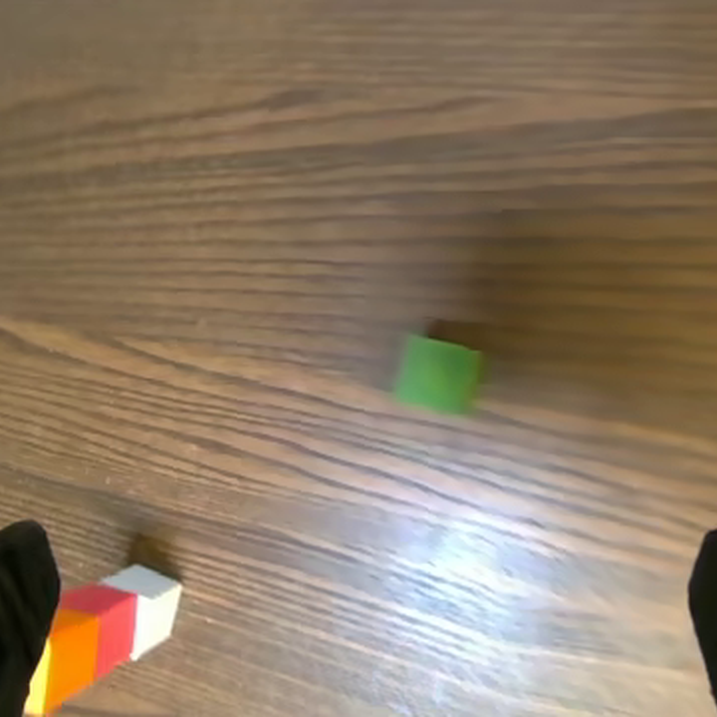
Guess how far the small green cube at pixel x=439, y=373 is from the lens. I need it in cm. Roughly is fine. 25 centimeters
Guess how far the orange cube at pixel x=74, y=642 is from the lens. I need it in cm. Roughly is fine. 23 centimeters
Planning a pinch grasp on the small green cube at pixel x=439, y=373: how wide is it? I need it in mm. 30 millimeters
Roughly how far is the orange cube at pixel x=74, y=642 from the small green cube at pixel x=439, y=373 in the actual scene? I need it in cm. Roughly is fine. 16 centimeters
